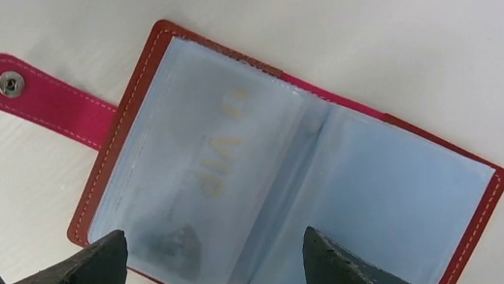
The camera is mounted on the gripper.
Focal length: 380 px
1. What's the real length of the credit card at x=197, y=179, longest dimension in mm? Answer in JSON.
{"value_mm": 95}
2. the credit card at x=197, y=179, width
[mm] Answer in JSON.
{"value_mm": 62}
3. Give an estimate of the distance between the card holder at x=284, y=195 and the credit card at x=197, y=179. [mm] Answer in JSON.
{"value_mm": 36}
